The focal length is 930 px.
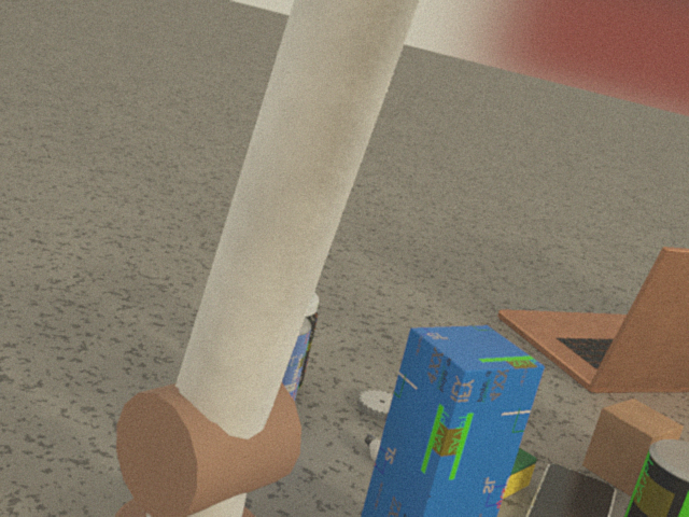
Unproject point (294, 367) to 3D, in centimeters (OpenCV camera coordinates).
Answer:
(-4.8, 10.4, 88.8)

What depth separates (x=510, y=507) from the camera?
896 mm

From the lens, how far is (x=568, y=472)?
0.970 m

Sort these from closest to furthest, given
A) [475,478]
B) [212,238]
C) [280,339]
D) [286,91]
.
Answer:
[286,91], [280,339], [475,478], [212,238]

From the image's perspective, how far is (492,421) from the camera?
0.678 metres

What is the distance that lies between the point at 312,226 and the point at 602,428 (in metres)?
0.543

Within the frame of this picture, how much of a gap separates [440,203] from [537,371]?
1.308 meters

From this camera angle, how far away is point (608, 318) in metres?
1.460

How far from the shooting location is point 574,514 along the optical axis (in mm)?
894

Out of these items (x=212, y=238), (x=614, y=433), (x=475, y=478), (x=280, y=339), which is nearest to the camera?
(x=280, y=339)

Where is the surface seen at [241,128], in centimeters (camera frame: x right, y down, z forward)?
(-24.6, -31.0, 223.3)

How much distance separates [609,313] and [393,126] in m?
1.349

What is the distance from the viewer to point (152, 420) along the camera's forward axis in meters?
0.638

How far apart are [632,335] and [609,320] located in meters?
0.296

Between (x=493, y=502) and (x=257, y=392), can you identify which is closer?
(x=257, y=392)

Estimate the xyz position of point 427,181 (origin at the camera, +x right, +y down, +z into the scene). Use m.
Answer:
(0.191, -0.176, 2.139)

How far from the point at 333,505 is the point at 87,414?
25.1 cm

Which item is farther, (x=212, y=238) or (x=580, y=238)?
(x=580, y=238)

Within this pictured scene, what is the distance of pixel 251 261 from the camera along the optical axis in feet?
1.909

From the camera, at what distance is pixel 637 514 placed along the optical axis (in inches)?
32.79

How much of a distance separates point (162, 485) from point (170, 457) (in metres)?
0.024

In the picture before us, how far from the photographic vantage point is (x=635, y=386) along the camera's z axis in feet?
4.010
